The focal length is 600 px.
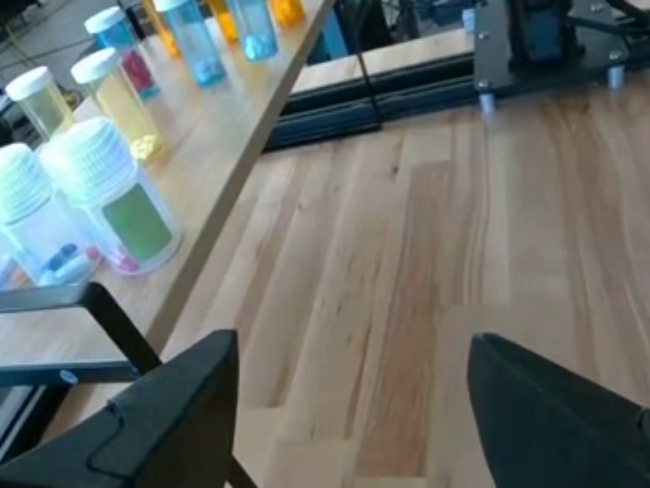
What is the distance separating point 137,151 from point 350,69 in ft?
1.260

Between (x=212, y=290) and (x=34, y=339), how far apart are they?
233mm

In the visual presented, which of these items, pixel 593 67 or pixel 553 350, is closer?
pixel 553 350

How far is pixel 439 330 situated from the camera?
1.195ft

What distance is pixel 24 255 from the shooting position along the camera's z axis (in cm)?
25.3

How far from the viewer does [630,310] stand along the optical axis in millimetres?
330

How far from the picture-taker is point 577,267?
36.6 cm

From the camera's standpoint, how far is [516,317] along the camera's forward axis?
352mm

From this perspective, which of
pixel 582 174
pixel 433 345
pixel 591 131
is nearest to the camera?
pixel 433 345

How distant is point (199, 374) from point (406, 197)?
40.9 centimetres

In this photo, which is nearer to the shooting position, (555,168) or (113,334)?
(113,334)

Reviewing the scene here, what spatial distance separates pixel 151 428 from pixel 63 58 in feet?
14.619

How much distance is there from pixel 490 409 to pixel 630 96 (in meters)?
0.468

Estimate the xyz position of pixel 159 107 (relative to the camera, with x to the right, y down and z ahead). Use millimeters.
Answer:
(-112, -92, 402)

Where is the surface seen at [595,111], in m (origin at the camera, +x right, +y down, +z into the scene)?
(0.217, -0.106, 0.485)

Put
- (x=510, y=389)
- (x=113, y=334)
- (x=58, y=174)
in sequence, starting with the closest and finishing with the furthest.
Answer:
(x=510, y=389) < (x=113, y=334) < (x=58, y=174)

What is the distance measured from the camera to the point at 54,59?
3990 millimetres

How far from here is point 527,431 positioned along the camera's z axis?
0.084 meters

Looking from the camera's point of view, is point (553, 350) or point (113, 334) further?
point (553, 350)

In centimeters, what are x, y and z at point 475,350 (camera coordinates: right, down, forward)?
(2.7, 1.9, 10.5)

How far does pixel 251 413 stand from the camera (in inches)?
14.29

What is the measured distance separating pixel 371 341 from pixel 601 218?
0.171m

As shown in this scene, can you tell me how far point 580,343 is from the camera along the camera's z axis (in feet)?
1.064
